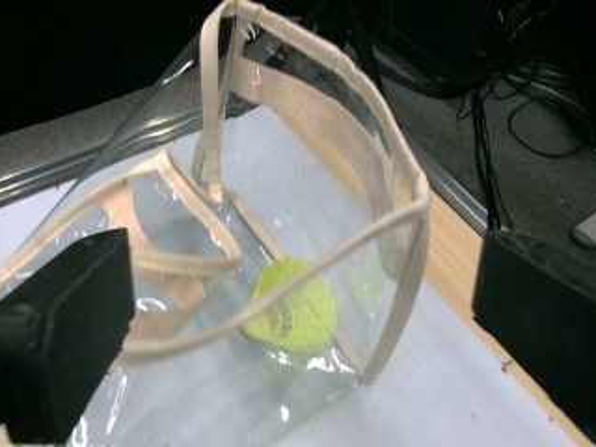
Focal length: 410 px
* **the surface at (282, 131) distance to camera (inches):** 17.9
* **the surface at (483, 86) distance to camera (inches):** 61.8
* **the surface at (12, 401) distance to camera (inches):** 2.3
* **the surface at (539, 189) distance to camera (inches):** 52.2
